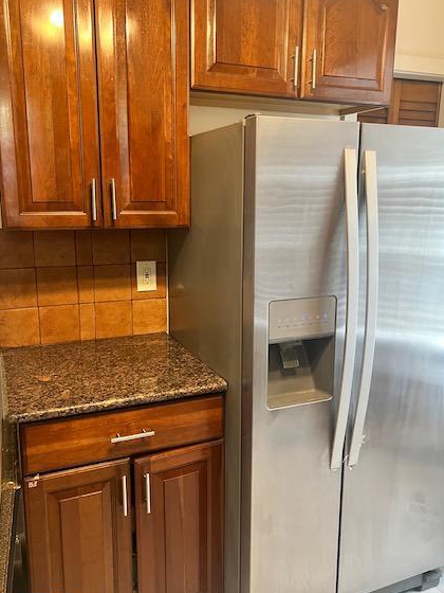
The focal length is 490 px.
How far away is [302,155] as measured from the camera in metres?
1.40

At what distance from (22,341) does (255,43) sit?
4.60 ft

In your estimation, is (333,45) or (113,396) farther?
(333,45)

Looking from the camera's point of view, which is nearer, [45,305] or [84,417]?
[84,417]

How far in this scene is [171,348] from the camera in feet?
6.39

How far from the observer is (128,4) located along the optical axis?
1.54 m

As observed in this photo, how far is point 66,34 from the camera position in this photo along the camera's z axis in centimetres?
149

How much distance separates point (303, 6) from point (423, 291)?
108cm

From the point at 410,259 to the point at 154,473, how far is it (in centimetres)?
108

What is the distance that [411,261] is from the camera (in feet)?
5.31

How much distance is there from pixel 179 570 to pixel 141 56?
1.70 m

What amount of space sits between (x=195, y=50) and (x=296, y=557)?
174cm

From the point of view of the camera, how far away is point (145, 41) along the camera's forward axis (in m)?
1.58

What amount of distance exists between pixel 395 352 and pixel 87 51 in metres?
1.39

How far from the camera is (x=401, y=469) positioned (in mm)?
1784

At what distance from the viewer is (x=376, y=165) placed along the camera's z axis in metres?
1.50

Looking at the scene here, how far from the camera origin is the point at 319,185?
1.44 m

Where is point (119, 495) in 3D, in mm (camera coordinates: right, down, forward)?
(-316, 613, 1524)

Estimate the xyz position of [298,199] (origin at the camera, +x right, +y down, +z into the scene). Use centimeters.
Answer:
(22, -28, 142)

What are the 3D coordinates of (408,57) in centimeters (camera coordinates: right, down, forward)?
(94, -120, 246)

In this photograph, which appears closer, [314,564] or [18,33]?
[18,33]
